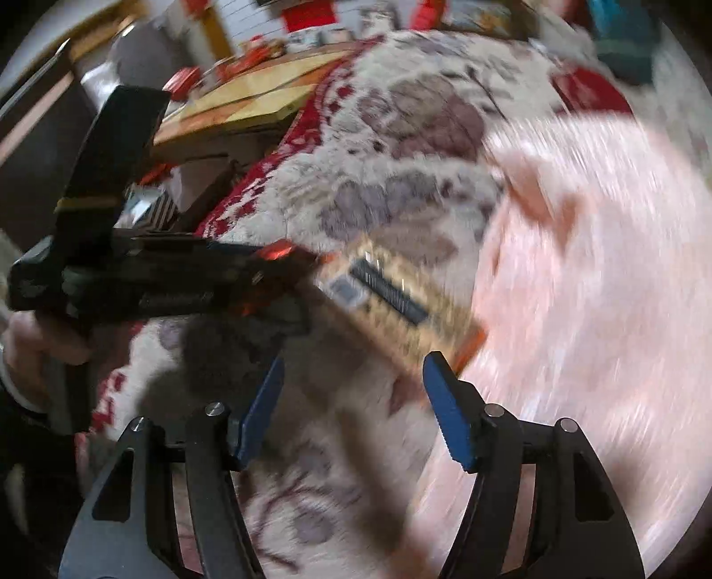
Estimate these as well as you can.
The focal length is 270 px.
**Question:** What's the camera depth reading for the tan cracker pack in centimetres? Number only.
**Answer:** 16.2

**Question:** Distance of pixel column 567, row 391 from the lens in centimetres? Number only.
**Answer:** 7.7

